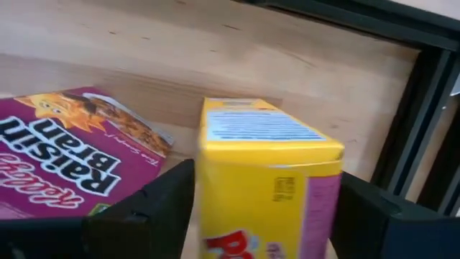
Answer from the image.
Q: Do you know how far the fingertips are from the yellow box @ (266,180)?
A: Approximately 3.5 cm.
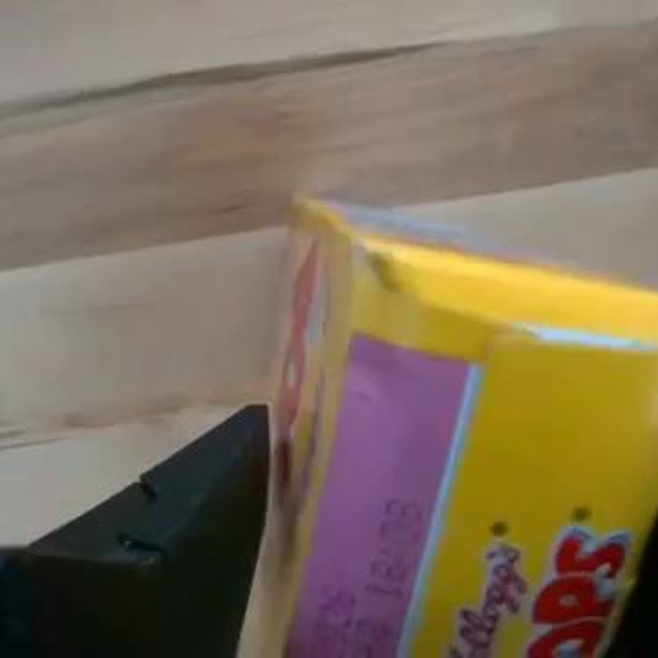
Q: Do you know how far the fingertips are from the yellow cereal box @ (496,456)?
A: Approximately 4.8 cm.
